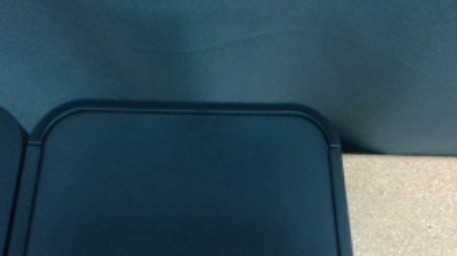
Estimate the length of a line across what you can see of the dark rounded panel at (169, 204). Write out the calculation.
Physical span ≈ 12.0 cm
Endpoints: (16, 204), (346, 204)
Span in the image = 346 - 16 = 330 px
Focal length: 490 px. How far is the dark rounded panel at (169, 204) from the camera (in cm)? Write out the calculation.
Distance = focal length × physical span / span in the image = 490 × 12.0 / 330 = 17.8 cm
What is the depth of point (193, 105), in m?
0.197
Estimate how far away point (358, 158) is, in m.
0.530
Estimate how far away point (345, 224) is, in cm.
18.6
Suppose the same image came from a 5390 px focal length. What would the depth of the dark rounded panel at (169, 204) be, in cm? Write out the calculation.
Distance = focal length × physical span / span in the image = 5390 × 12.0 / 330 = 196.0 cm
